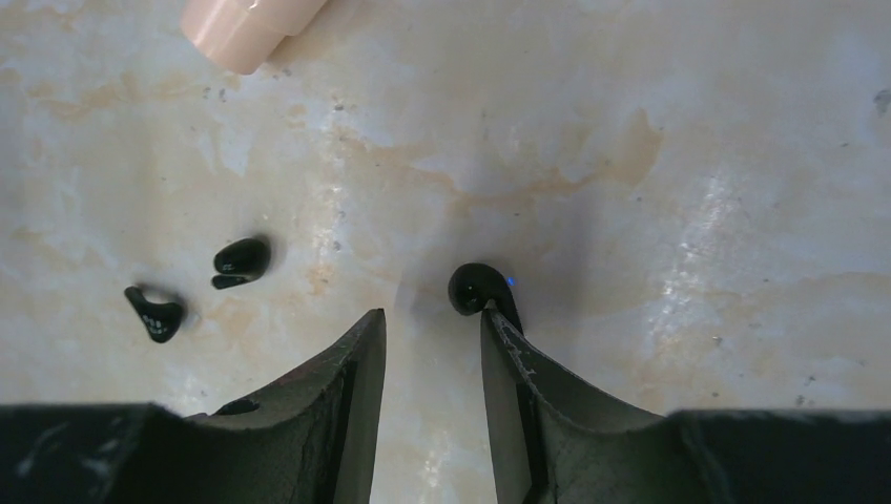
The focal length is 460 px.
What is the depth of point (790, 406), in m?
0.133
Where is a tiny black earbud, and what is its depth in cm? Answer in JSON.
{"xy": [243, 259], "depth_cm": 16.3}
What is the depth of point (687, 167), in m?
0.125
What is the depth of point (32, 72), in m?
0.183
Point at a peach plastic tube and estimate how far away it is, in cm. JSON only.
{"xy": [236, 28], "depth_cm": 12.6}
